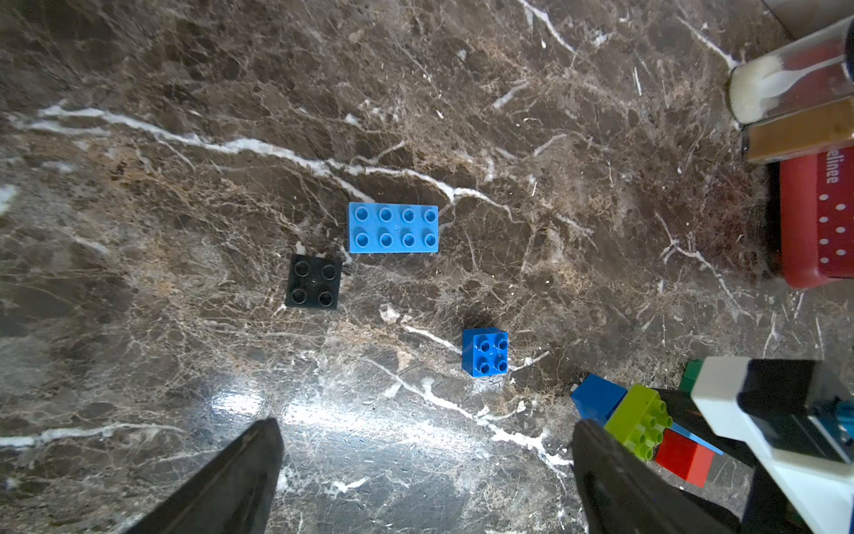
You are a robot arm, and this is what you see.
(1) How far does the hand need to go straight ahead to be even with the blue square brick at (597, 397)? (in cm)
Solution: 13.2
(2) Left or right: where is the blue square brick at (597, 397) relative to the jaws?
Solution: right
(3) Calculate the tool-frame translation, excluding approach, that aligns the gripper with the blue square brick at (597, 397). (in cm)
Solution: right by 16.1, then down by 13.7
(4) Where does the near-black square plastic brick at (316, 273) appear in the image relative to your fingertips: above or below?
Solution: above
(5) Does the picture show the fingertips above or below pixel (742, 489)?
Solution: above
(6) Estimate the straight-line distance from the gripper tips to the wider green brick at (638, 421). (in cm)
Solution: 22.9
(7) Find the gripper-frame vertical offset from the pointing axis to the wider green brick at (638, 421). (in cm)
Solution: down by 12.0
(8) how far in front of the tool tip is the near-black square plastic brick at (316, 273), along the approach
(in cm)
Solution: 10.7
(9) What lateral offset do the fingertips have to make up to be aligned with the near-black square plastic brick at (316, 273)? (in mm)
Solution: left by 68
